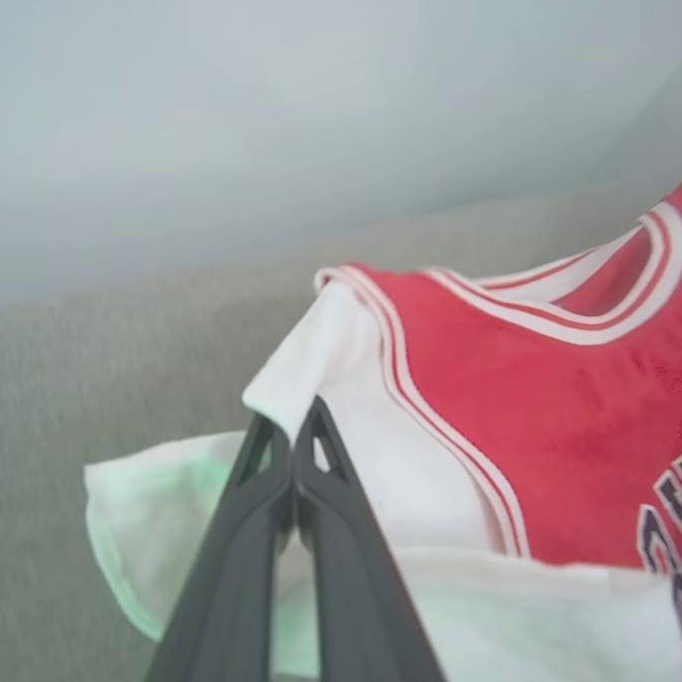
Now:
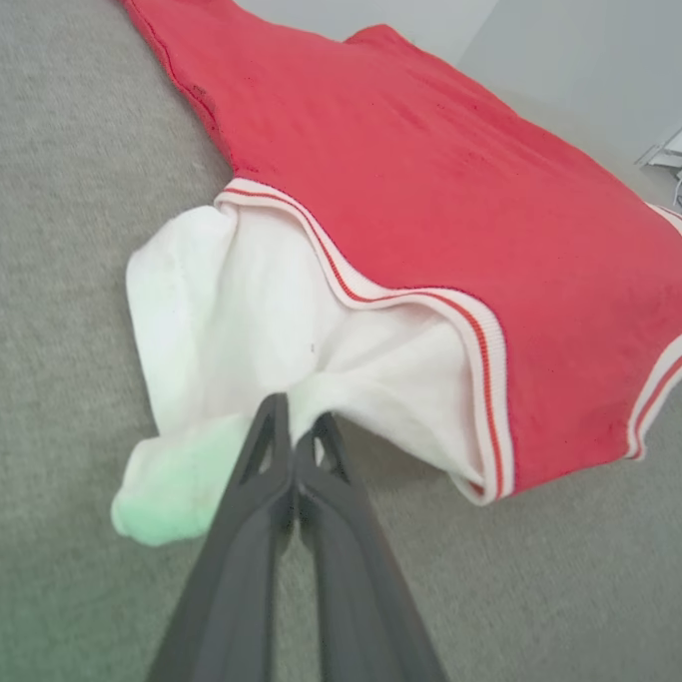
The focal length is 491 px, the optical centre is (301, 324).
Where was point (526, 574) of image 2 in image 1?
out of view
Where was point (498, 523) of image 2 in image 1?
out of view
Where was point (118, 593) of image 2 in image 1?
out of view
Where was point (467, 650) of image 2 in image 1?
out of view
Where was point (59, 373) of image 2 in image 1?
out of view
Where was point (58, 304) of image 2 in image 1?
out of view
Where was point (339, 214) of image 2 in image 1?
out of view
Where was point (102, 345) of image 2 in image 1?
out of view
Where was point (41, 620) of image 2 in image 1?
out of view
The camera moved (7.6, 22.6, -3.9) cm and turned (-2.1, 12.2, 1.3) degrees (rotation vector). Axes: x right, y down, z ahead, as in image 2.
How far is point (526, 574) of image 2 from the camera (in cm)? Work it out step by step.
Match in image 1: out of view, so can't triangulate
Depth by eye ≈ 16.7 cm
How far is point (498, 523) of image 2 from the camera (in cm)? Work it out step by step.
Match in image 1: out of view, so can't triangulate
Depth by eye ≈ 17.1 cm
